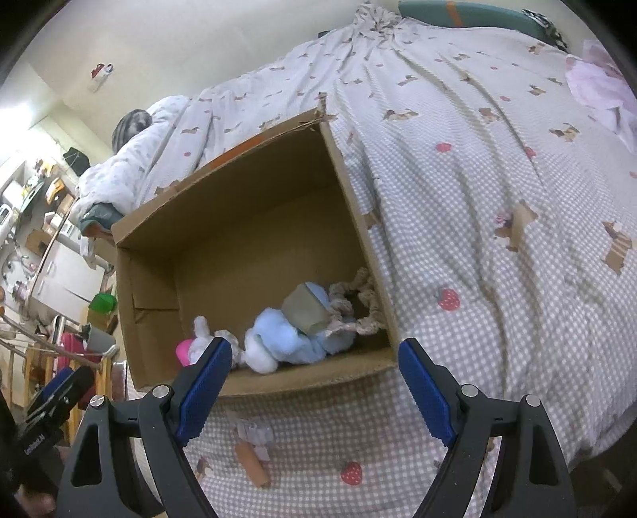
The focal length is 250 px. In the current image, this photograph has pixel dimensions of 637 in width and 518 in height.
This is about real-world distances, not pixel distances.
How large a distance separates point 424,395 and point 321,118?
0.635 feet

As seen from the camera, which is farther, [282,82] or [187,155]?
[282,82]

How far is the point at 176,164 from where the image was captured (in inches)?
23.22

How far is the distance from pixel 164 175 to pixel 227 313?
549mm

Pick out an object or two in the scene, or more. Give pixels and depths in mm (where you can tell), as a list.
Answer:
- light blue plush (287, 339): 201 mm
- pink soft toy (182, 353): 256 mm
- pale pink cloth (601, 88)
- open cardboard box (255, 223): 289 mm
- beige knotted rope toy (358, 307)

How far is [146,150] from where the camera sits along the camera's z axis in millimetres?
629

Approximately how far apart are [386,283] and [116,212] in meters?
0.682

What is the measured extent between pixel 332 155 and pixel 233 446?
0.998 ft

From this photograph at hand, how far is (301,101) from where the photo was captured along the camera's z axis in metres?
0.537

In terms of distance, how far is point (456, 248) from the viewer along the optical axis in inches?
8.77

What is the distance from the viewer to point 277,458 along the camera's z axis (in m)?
0.197

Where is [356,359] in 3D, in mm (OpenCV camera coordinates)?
(31, 65, 182)

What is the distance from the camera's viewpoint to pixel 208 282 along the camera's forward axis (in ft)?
0.997

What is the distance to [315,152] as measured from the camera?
0.647 ft

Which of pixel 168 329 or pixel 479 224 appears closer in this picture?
pixel 479 224

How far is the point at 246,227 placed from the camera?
0.960 ft

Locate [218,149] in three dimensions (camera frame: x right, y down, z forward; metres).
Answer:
(-0.291, -0.376, 0.616)

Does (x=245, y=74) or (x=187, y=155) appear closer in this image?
(x=187, y=155)
